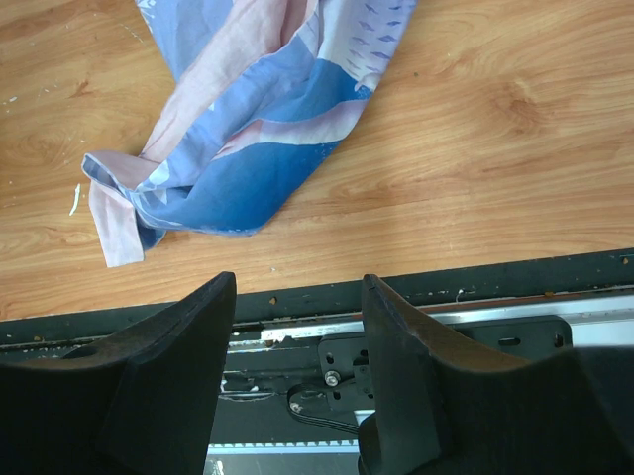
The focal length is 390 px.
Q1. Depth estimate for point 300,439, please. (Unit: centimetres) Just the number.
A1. 36.5

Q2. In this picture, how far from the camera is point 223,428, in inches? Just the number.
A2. 14.9

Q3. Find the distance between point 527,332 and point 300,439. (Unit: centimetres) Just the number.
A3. 22.6

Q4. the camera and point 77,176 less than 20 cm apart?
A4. no

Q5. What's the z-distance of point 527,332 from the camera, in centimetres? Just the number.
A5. 29.9

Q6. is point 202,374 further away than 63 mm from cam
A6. yes

